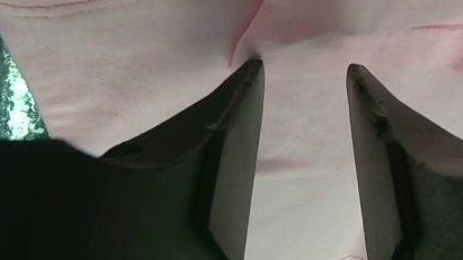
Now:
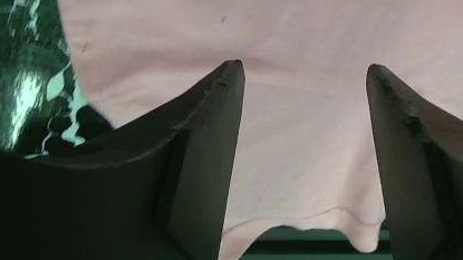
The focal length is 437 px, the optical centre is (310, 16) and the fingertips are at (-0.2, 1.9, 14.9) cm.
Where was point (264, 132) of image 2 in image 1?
[281, 212]
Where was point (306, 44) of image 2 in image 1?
[323, 141]
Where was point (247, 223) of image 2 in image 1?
out of view
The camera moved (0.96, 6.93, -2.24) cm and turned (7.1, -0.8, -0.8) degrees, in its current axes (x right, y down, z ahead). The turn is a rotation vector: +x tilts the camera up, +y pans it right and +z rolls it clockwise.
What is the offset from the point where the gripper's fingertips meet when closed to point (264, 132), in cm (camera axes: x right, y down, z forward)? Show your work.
Same point in image 1: (281, 212)
Lens distortion: small
Corrected for the turn = (281, 212) rotated by (-7.1, 0.8, 0.8) degrees = (282, 281)
Shift in y = 281 - 132 = 149 px
Pixels from centre = 281 - 16 = 265 px
Depth = (focal length * move down - pixels from centre * move ahead) / shift = (437 * 6.93 - 265 * (-2.24)) / 149 = (3028.41 - (-593.6)) / 149 = 3622.01 / 149 = 24.3 cm
Right of the camera = (x - centre x) * depth / focal length = (264 - 310) * 24.3 / 437 = -2.6 cm
Down from the camera = (y - centre y) * depth / focal length = (132 - 16) * 24.3 / 437 = 6.5 cm
Offset = (right, down, depth) - fingertips = (-2.6, 6.5, 24.3) - (-0.2, 1.9, 14.9) = (-2.4, 4.6, 9.4) cm
Between the fingers? no
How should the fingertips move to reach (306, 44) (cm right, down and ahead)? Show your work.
Same point in image 1: (323, 141)
Lens distortion: small
Corrected for the turn = (323, 141) rotated by (-7.1, 0.8, 0.8) degrees = (328, 202)
Shift in y = 202 - 44 = 158 px
Pixels from centre = 202 - 16 = 186 px
Depth = (focal length * move down - pixels from centre * move ahead) / shift = (437 * 6.93 - 186 * (-2.24)) / 158 = (3028.41 - (-416.64)) / 158 = 3445.05 / 158 = 21.8 cm
Right of the camera = (x - centre x) * depth / focal length = (306 - 310) * 21.8 / 437 = -0.2 cm
Down from the camera = (y - centre y) * depth / focal length = (44 - 16) * 21.8 / 437 = 1.4 cm
Offset = (right, down, depth) - fingertips = (-0.2, 1.4, 21.8) - (-0.2, 1.9, 14.9) = (0.0, -0.5, 6.9) cm
Between the fingers? no
